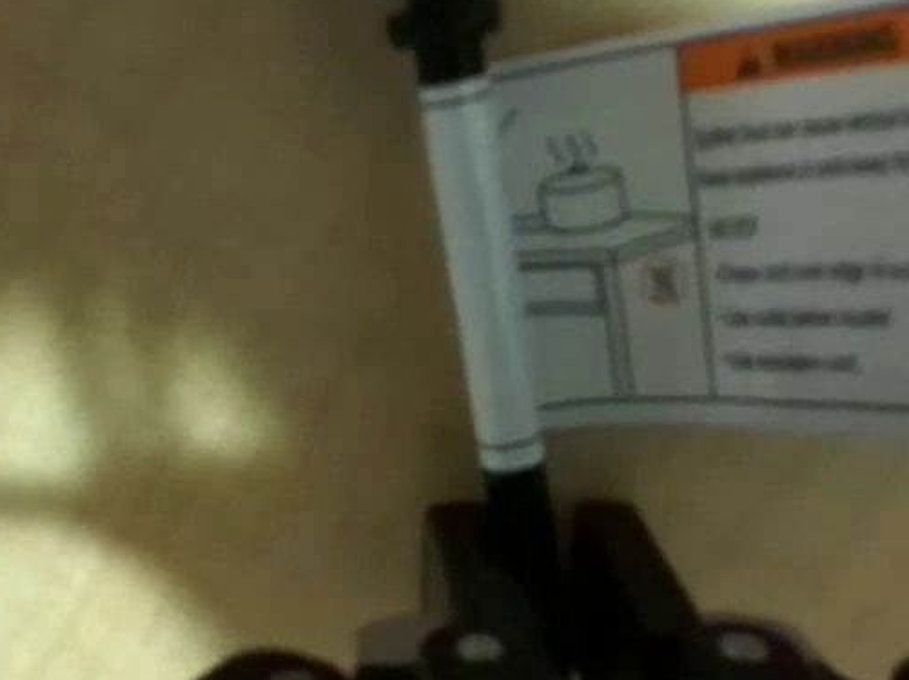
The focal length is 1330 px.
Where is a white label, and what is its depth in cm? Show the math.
Pixel: (772, 165)
Edges: (759, 20), (787, 428)
Span in the image = √((787 - 759)² + (428 - 20)²) = 409 px
Actual span ≈ 4.5 cm
Distance = focal length · actual span / span in the image = 1330 · 4.5 / 409 = 14.6 cm
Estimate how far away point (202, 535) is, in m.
0.181
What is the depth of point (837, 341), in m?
0.145
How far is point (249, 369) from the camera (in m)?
0.173
